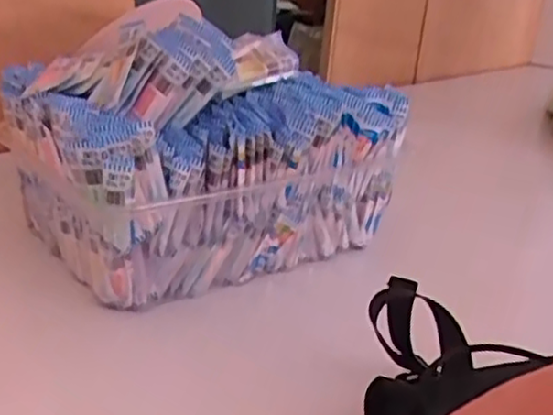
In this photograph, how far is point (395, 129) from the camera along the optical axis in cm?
83.1

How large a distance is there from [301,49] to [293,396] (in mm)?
1688

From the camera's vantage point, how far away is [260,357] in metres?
0.815

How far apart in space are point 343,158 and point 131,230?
10.68 inches

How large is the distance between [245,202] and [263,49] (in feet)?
0.608

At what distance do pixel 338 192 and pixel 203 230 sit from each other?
18.2 centimetres

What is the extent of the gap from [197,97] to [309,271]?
0.839ft

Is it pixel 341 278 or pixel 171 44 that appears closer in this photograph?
pixel 171 44

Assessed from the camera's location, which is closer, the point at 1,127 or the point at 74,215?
the point at 74,215

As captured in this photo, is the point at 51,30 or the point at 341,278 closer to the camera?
the point at 341,278

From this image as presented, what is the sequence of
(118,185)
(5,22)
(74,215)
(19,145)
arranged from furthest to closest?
(5,22)
(19,145)
(74,215)
(118,185)

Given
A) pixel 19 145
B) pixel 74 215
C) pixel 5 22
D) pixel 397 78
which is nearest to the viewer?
pixel 74 215

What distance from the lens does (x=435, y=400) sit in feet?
1.681

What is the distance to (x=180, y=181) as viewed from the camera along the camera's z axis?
668 mm

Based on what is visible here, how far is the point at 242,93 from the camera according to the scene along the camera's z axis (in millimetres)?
763

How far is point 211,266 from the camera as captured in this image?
0.749m

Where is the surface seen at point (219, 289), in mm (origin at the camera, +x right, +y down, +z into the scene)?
(-63, 91, 758)

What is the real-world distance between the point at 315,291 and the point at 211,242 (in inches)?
6.92

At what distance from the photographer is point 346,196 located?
823 millimetres

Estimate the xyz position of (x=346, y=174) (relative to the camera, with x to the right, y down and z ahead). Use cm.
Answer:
(8.1, -3.8, 80.8)

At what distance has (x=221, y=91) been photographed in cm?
74.7

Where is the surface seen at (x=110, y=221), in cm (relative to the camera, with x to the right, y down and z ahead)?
(-15.7, 1.3, 64.2)

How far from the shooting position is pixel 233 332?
30.91 inches
